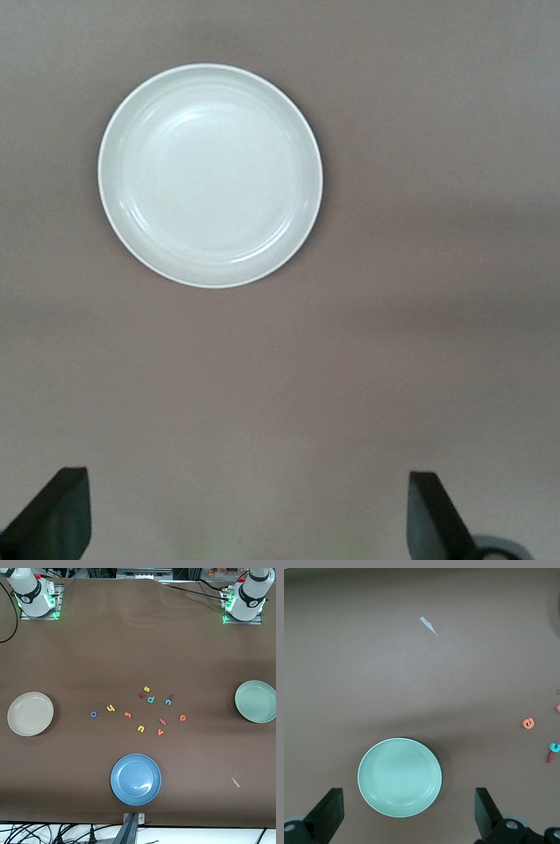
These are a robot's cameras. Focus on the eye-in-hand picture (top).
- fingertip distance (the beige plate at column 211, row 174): 15in.
